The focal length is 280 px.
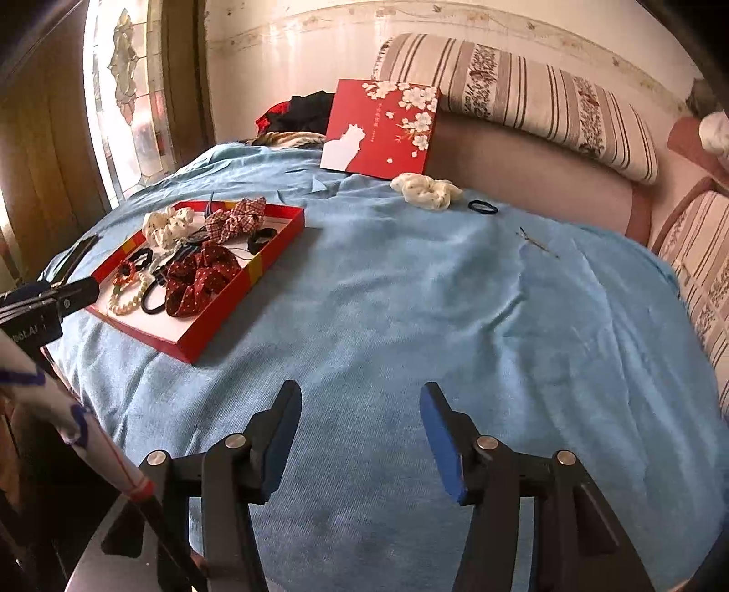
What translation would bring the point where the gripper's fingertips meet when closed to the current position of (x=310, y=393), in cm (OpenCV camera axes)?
(-3.8, 2.3, 7.4)

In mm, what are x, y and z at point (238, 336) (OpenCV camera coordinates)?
(-110, 20, 237)

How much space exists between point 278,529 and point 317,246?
307mm

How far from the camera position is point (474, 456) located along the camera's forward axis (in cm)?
6.9

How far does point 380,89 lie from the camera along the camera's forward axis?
1.497ft

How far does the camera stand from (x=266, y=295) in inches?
10.98

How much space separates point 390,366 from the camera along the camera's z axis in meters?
0.225

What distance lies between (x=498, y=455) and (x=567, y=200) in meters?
0.677

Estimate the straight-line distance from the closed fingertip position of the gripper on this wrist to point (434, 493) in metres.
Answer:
0.095

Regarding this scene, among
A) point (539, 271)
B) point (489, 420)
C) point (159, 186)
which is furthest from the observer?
point (159, 186)

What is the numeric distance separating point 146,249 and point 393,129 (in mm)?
511

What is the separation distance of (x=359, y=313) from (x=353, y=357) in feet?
0.170

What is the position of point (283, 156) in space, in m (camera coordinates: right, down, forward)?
(-0.197, -0.403, 0.617)

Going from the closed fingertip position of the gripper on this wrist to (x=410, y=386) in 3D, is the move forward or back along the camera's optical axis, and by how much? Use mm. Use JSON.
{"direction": "forward", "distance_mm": 82}

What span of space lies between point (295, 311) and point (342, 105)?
0.520 metres

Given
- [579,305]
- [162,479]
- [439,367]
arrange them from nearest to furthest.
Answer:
[162,479] → [439,367] → [579,305]

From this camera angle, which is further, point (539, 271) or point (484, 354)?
point (539, 271)

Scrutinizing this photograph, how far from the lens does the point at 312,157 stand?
0.618m

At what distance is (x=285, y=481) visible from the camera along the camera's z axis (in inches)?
6.09

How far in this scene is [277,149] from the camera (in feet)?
2.201

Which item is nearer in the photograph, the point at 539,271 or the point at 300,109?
the point at 539,271

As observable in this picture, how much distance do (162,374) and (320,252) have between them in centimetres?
22.7

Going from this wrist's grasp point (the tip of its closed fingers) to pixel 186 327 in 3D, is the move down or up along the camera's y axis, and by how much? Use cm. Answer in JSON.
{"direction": "up", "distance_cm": 2.3}

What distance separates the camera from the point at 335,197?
1.539 ft

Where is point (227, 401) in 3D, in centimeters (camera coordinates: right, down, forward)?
(-10.2, 6.8, 19.2)

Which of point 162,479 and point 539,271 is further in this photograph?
point 539,271

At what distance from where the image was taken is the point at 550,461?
0.206 ft
